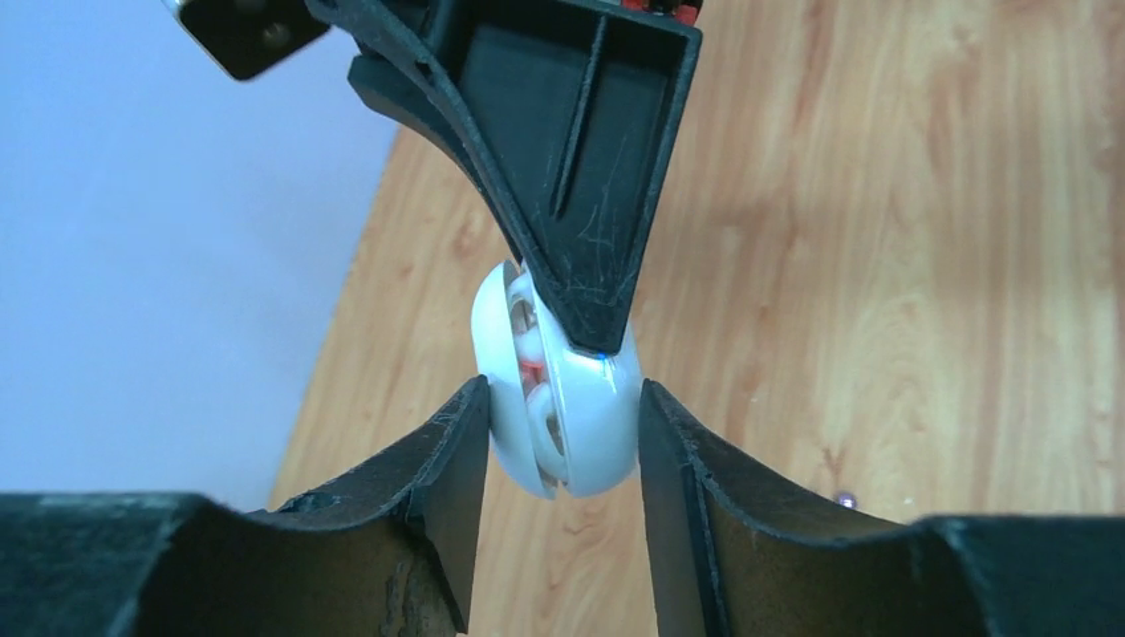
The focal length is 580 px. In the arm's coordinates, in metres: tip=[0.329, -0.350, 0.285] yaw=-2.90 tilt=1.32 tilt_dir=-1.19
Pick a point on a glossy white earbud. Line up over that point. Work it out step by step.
Glossy white earbud: pixel (564, 390)
Spot straight below the gripper: (567, 391)
Gap right in the image ≈ 0.001 m
Gap up in the image ≈ -0.001 m
Image right, in the arm's axes = (cos(yaw), sin(yaw)) = (cos(-2.90), sin(-2.90)) = (-0.971, -0.239)
Image up, in the arm's axes = (-sin(yaw), cos(yaw)) = (0.239, -0.971)
Move = gap right · image right + gap up · image up = 0.001 · (-0.971, -0.239) + (-0.001) · (0.239, -0.971) = (-0.001, 0.001) m
Goal = tip + move = (0.329, -0.350) + (-0.001, 0.001) = (0.328, -0.349) m
Distance to move = √((-0.001)² + 0.001²) = 0.001 m
Lined up before the move (within 0.02 m)? 0.001 < 0.02, so yes
